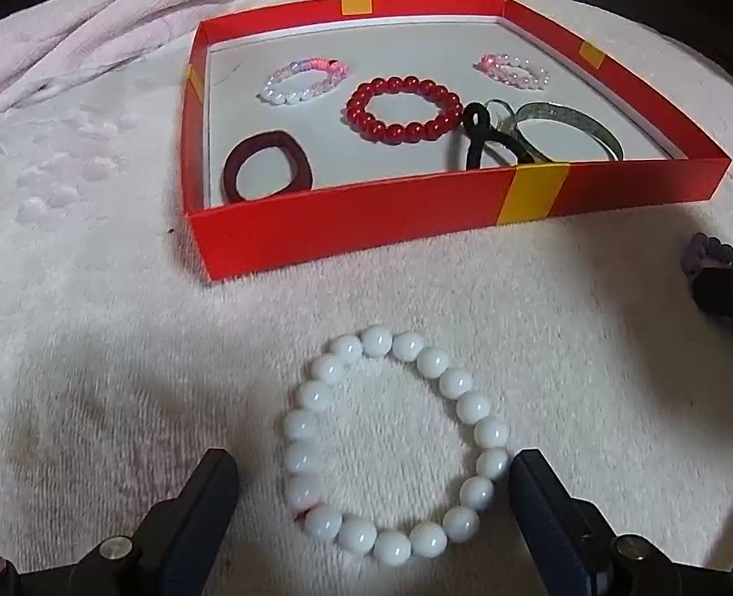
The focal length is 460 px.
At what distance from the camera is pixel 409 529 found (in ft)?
0.35

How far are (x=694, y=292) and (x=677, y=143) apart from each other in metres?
0.12

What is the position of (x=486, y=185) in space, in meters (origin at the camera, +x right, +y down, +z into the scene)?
(0.042, -0.040, 0.156)

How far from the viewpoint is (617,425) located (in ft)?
0.40

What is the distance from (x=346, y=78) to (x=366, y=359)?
193 millimetres

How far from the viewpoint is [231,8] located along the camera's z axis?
45.0cm

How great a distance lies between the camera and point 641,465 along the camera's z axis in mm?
115

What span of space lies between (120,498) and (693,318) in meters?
0.21

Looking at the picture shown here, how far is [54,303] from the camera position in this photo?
15.5 centimetres

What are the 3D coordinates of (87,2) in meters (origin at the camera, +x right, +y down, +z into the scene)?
(-0.303, -0.332, 0.356)

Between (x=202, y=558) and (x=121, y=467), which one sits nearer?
(x=202, y=558)

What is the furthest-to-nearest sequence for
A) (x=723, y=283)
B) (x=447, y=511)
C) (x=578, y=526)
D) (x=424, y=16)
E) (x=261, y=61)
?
(x=424, y=16), (x=261, y=61), (x=723, y=283), (x=447, y=511), (x=578, y=526)

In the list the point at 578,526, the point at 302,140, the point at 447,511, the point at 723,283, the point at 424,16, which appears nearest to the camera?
the point at 578,526

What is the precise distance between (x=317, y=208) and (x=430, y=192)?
3.8 centimetres

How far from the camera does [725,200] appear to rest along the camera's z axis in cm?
20.8

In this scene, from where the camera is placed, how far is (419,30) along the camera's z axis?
0.32 metres

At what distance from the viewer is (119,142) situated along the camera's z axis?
0.763 ft

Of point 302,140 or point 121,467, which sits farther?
point 302,140

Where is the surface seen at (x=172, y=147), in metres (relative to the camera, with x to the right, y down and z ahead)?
(-0.106, -0.084, 0.227)

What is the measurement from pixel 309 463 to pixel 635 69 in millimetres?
435

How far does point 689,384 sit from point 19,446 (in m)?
0.23

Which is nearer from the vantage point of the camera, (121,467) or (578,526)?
(578,526)

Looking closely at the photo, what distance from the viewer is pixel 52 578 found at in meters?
0.06
